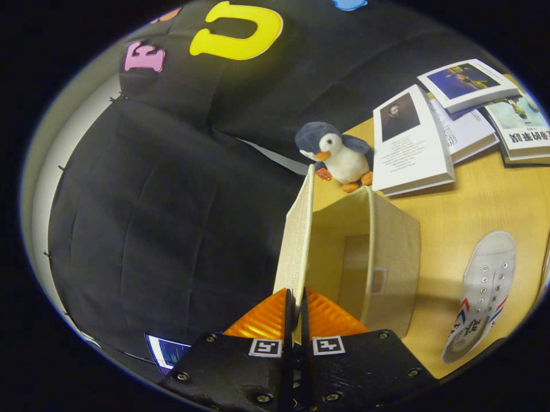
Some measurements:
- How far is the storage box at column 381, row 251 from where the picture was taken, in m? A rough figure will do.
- 0.18 m
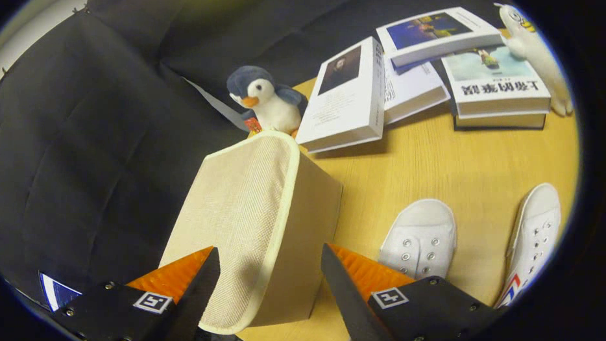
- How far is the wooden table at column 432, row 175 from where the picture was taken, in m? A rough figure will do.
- 0.26 m
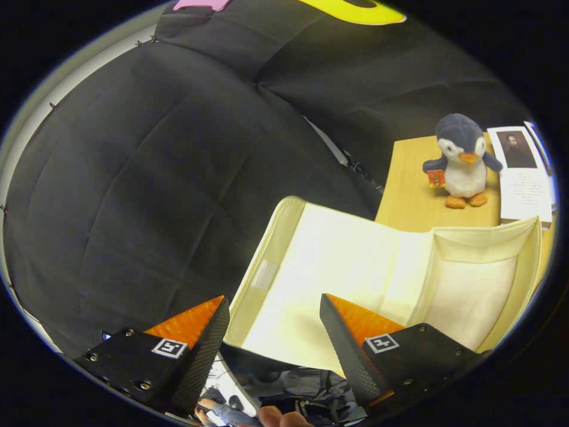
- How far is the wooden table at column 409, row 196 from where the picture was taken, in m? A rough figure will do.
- 0.44 m
